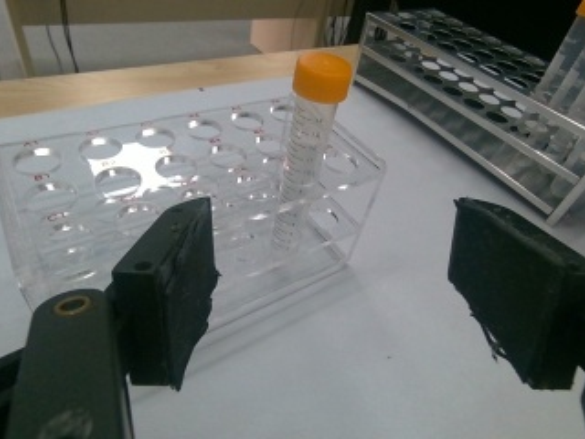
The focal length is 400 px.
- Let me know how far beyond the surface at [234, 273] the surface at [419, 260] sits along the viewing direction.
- ~5.8 cm
